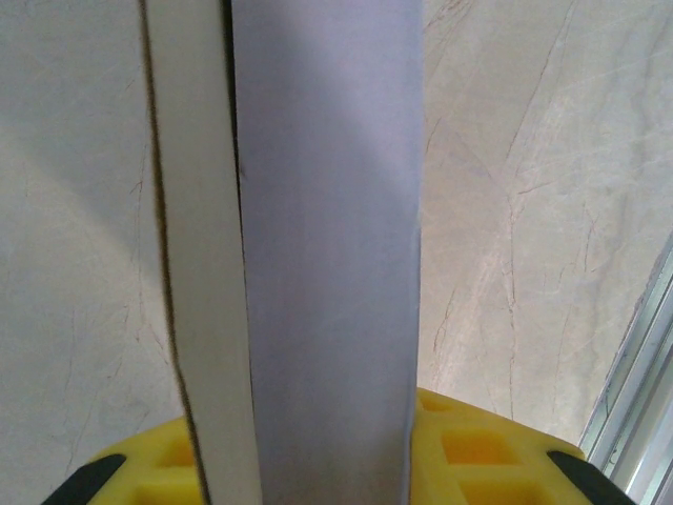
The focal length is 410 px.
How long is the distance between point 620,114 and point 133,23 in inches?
9.20

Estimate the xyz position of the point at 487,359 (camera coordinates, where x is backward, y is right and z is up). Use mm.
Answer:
(-208, 80, -53)

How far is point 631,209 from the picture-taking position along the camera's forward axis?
0.202 m

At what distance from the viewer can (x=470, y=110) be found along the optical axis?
0.639 ft

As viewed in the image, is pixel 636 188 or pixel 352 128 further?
pixel 636 188

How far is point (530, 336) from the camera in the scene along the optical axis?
0.208 meters

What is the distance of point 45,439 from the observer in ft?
0.677

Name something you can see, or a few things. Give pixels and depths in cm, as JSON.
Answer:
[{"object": "box", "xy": [326, 211], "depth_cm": 5.9}]

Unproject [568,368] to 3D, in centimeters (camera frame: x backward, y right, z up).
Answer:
(-21.0, 12.2, -5.9)

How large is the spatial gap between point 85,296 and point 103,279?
12mm

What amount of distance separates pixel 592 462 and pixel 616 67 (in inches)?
7.89

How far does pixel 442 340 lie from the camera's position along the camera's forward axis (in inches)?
8.14

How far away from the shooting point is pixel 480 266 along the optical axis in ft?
0.667

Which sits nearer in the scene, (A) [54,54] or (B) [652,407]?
(A) [54,54]

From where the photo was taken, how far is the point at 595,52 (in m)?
0.193

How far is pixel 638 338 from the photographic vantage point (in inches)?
8.26

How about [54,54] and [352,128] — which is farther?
[54,54]

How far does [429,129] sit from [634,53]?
10.4cm
